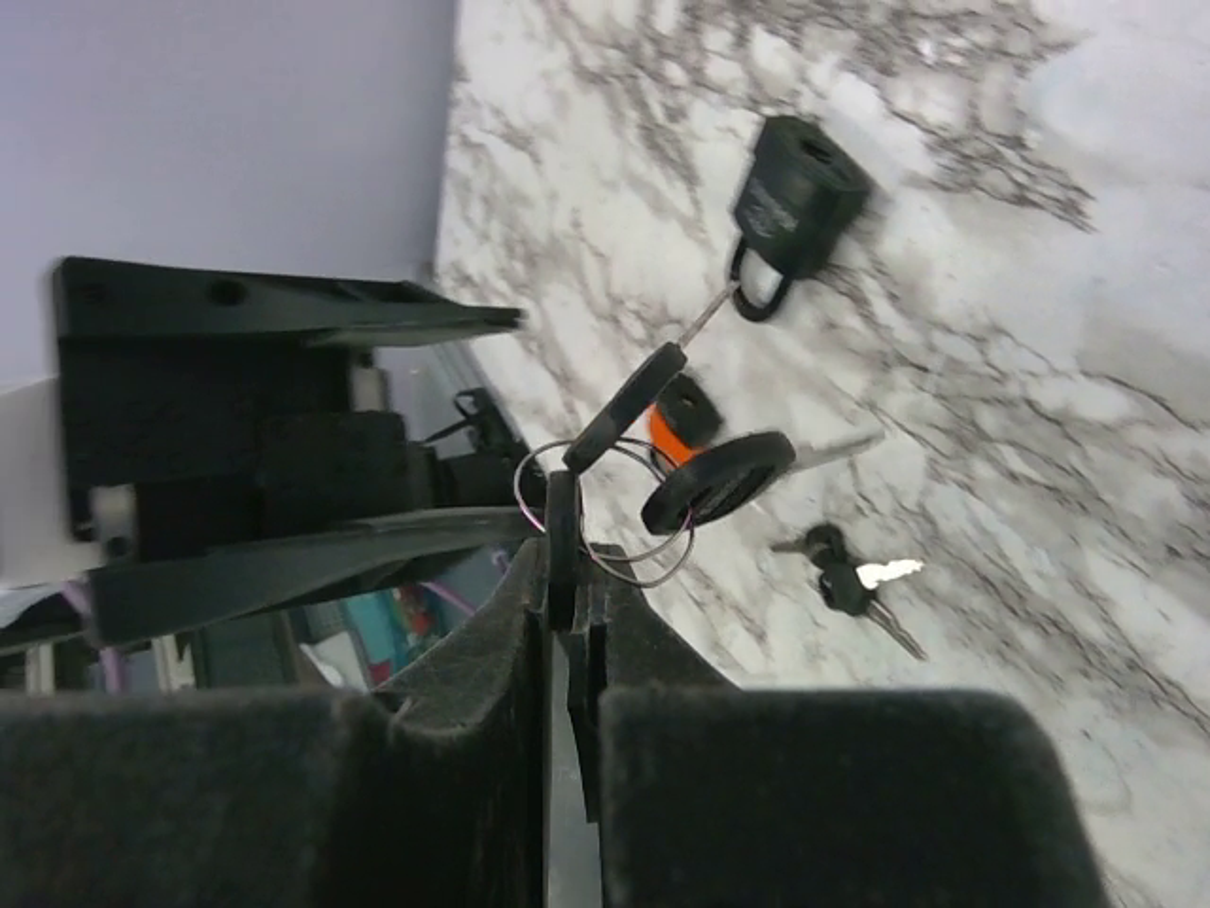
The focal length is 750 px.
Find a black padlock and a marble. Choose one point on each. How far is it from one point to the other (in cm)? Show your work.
Black padlock: pixel (804, 190), depth ~ 29.8 cm
Marble: pixel (1006, 320), depth ~ 26.5 cm
Gap in the image plane ~ 8.7 cm
Depth gap = 29.8 - 26.5 = 3.3 cm
Straight-line distance = sqrt(gap in the image plane**2 + depth gap**2) = sqrt(8.7**2 + 3.3**2) = 9.3 cm
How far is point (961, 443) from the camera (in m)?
0.289
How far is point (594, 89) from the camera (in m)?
0.463
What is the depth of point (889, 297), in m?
0.306
